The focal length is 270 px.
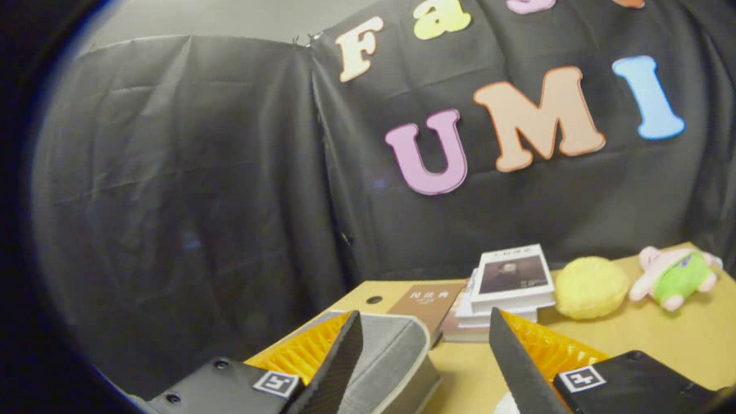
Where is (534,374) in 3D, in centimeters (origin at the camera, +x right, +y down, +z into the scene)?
(5.5, 7.1, 6.5)

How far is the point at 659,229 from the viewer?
442 mm

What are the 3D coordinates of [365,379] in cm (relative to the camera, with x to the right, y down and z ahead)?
(-1.6, 21.8, 24.1)

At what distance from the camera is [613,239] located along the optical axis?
0.564 meters

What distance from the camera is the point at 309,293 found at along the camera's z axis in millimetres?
1015

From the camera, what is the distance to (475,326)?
0.460 m

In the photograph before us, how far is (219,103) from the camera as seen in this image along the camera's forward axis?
910mm

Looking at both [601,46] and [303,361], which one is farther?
[601,46]

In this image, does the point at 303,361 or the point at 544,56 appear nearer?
the point at 303,361

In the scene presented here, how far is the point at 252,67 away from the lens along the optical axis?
104.0 cm

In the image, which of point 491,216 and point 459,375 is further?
point 491,216

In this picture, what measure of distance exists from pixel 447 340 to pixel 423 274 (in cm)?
53.3

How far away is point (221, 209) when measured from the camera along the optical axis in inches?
34.00

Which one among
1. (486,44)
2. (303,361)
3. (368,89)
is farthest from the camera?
(368,89)

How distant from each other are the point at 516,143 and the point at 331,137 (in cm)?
77.2

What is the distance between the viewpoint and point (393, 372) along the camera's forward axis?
26.9 centimetres

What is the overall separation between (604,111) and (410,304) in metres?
0.870

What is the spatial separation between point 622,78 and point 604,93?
0.102 metres

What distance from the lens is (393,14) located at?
0.914 metres

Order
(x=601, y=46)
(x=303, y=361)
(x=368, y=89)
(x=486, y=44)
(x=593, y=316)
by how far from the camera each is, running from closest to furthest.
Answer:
1. (x=303, y=361)
2. (x=593, y=316)
3. (x=601, y=46)
4. (x=486, y=44)
5. (x=368, y=89)

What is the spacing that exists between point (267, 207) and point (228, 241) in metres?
0.222

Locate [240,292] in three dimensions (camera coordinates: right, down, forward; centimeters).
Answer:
(-46.2, 32.7, 82.5)

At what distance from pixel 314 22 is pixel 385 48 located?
697 millimetres
